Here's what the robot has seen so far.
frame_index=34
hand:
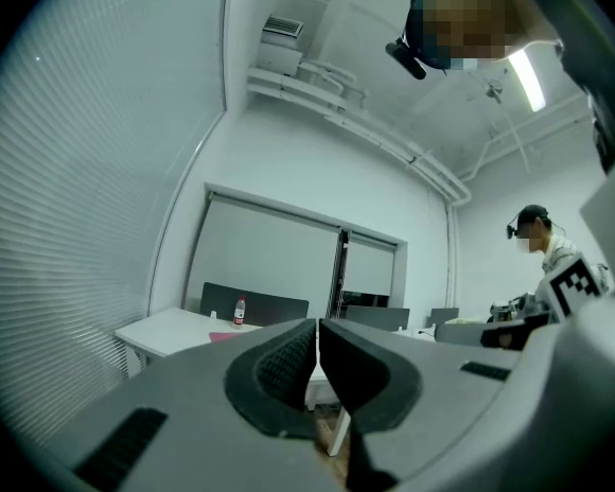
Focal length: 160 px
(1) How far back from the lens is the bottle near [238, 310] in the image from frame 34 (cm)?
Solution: 98cm
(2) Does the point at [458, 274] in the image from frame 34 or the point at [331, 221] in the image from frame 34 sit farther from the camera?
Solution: the point at [458, 274] in the image from frame 34
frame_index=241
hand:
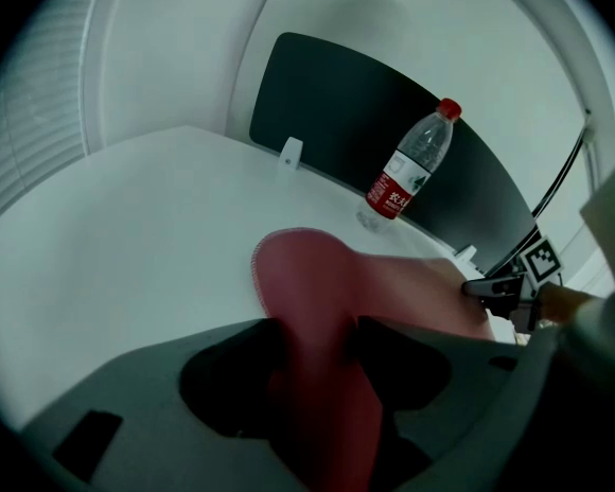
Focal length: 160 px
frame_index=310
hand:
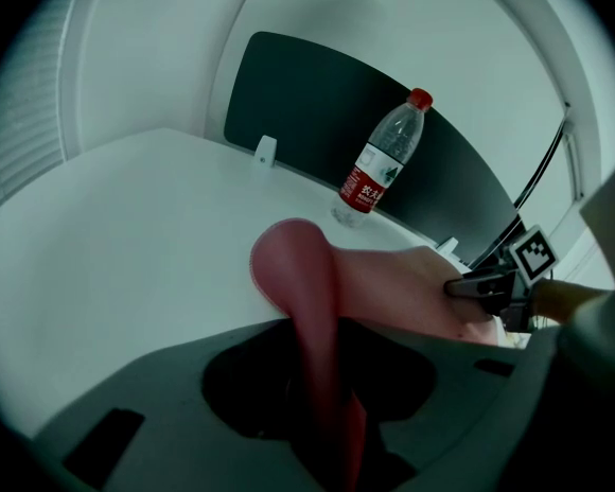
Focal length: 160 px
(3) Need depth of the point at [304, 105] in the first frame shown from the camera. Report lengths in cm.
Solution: 123cm
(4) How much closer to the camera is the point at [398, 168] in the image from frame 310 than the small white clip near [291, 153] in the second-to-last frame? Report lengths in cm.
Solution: 11cm
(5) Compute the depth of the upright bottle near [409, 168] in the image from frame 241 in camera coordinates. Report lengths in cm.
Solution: 17cm
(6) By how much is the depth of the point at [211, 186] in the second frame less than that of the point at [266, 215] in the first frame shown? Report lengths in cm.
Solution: 121cm
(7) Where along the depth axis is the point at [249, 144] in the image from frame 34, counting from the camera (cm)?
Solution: 129cm
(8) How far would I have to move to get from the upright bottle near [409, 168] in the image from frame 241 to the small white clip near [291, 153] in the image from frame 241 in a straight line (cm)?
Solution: 22cm
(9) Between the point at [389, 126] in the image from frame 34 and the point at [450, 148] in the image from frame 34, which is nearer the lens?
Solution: the point at [389, 126] in the image from frame 34
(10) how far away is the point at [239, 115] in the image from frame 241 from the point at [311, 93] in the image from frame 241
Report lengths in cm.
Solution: 33cm
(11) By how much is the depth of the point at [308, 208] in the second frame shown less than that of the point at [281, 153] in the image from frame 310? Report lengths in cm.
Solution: 6cm
